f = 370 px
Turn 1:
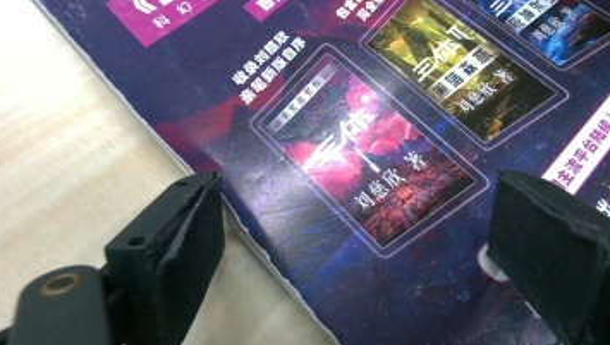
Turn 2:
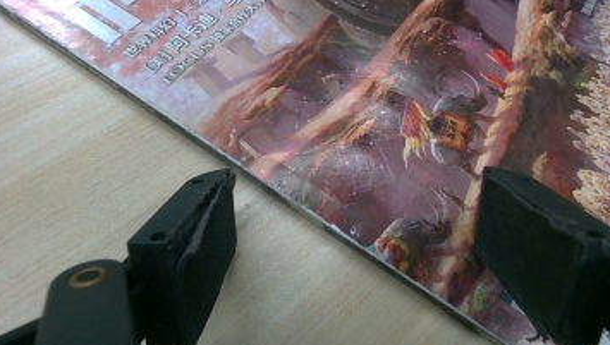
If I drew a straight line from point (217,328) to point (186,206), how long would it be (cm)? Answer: ~4.1 cm
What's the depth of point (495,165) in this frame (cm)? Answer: Close to 11.1 cm.
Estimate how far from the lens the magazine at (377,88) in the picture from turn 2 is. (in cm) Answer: It's 12.7 cm away.
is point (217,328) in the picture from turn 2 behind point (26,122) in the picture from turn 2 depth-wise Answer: nope
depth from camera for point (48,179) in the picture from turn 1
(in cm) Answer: About 11.6 cm.
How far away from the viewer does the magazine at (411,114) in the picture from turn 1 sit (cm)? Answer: Approximately 10.4 cm.
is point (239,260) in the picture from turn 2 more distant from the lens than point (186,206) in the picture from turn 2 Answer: yep
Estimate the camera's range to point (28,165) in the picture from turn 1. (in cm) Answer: It's 11.7 cm away.
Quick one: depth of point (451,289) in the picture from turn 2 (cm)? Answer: 10.2 cm.
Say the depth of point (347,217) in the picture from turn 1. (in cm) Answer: 9.3 cm, roughly.
